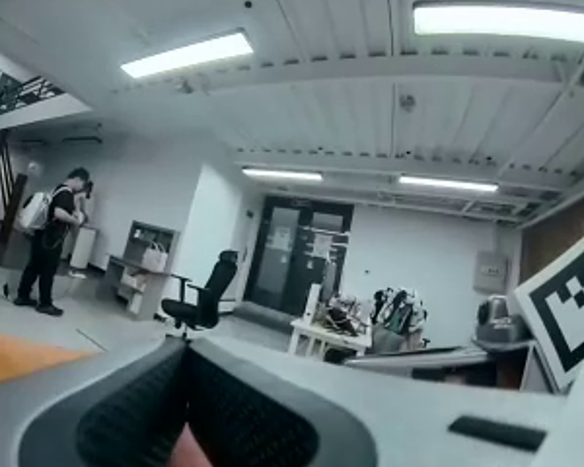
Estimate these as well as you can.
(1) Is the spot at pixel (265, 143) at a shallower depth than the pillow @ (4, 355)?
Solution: no
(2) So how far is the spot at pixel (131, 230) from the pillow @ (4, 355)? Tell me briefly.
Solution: Roughly 419 centimeters in a straight line.
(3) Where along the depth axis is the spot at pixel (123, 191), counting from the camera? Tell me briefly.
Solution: Estimated at 411 centimeters.
